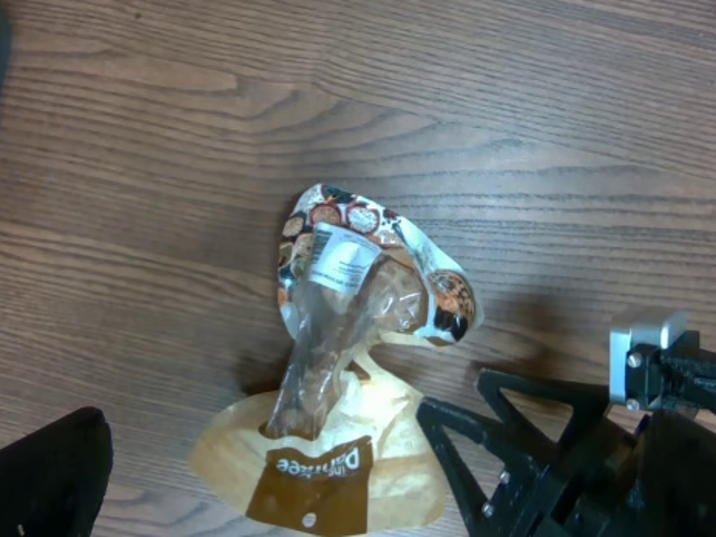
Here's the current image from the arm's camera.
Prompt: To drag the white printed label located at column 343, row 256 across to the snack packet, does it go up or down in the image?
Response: Down.

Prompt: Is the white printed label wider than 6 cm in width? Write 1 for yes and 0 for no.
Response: 0

